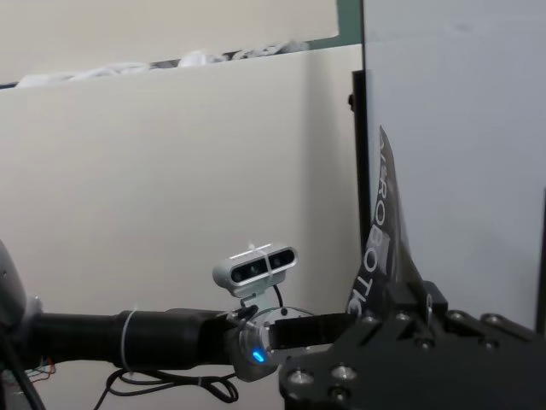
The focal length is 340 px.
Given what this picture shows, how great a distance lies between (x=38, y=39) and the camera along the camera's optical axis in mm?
805

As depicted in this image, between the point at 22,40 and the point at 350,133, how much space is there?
81.5cm

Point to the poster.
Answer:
(375, 248)

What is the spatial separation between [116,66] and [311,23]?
466 millimetres

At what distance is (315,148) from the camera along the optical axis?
73.0 cm

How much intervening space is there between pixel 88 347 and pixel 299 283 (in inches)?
17.97

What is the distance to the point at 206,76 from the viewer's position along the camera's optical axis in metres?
0.729

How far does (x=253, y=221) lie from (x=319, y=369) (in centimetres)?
66.4

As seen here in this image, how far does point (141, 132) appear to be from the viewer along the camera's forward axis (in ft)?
2.456

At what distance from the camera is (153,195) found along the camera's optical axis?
76.2cm

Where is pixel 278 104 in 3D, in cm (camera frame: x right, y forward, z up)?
(0.7, 72.3, 22.4)

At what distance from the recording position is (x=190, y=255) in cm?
77.9

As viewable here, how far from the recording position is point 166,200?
2.504 ft

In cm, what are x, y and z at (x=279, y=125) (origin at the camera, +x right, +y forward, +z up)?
(0.9, 72.9, 17.9)

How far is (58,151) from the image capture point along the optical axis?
750mm
